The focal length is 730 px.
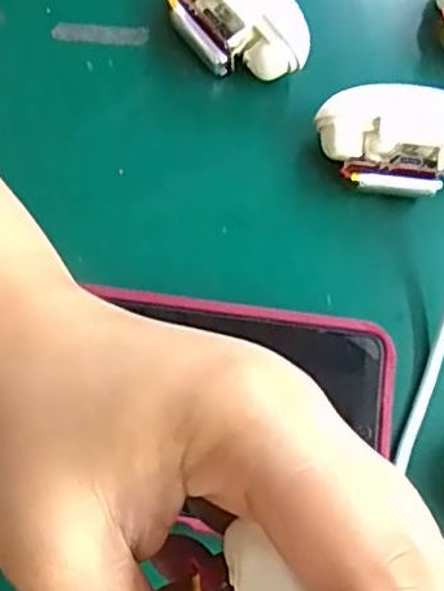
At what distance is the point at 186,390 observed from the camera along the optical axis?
13.8 cm

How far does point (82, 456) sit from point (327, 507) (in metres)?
0.05

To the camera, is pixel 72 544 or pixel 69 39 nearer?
pixel 72 544

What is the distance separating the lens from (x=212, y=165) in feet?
0.98

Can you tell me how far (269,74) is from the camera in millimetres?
293

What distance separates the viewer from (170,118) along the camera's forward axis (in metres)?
0.30

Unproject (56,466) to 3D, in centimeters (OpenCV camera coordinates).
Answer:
(-3.3, 3.4, 14.0)

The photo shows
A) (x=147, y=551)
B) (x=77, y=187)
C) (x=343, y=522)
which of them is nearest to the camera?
(x=343, y=522)

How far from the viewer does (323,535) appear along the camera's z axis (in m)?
0.12

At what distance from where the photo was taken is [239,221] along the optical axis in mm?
292

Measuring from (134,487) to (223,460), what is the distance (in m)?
0.02

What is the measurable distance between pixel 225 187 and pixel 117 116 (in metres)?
0.05

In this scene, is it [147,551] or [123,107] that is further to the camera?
[123,107]

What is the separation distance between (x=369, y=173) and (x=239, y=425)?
0.561ft

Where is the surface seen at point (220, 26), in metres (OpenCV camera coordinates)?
(-0.002, -0.105, 0.290)

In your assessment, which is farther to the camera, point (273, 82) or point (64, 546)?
point (273, 82)

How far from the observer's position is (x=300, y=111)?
30.7 cm

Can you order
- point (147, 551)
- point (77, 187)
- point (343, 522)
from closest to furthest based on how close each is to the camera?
point (343, 522) → point (147, 551) → point (77, 187)

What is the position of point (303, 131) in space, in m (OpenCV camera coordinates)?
(0.032, -0.066, 0.303)

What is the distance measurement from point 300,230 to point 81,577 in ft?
0.60

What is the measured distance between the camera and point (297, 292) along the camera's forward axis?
0.940 feet

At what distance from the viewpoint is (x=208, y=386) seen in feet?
0.45

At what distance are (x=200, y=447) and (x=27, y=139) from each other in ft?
0.63
